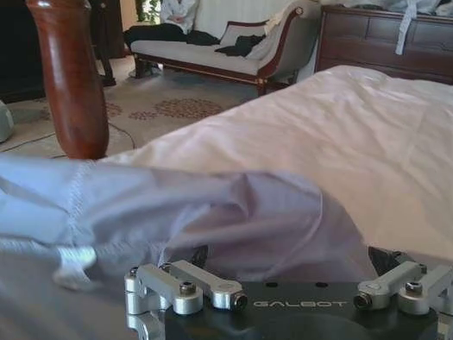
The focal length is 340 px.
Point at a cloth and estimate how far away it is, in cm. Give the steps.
Pixel: (183, 4)
Opposite edges: (161, 4), (196, 9)
Span in pixels = √((196 - 161)² + (9 - 4)²) = 35 px
Actual span ≈ 39.9 cm
Depth = focal length × actual span / span in pixels = 340 × 39.9 / 35 = 387.6 cm
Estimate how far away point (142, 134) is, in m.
2.271
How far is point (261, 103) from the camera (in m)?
0.834
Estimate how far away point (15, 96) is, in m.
2.599
